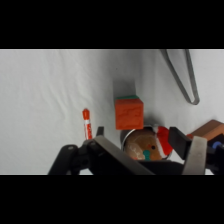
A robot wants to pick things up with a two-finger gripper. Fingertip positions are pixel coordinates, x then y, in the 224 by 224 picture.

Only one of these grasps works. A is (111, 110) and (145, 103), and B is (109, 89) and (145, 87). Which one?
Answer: A

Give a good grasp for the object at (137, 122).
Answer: [[110, 112], [145, 111]]

